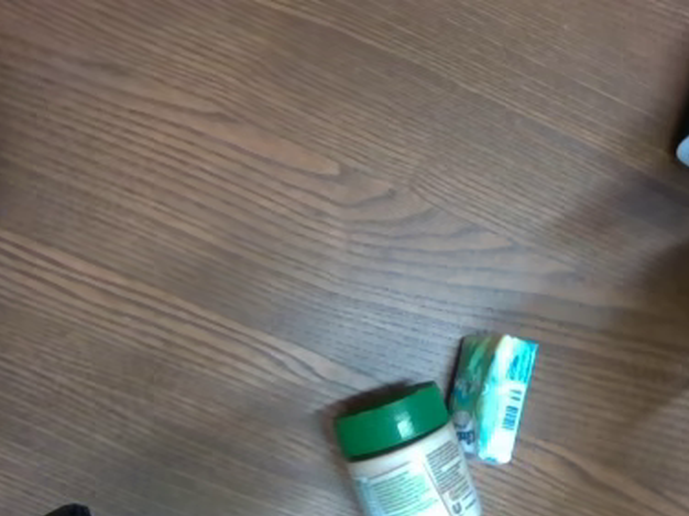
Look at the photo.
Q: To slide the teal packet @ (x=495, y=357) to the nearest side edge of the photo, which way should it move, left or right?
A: right
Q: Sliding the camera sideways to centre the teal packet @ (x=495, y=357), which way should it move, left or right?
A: right
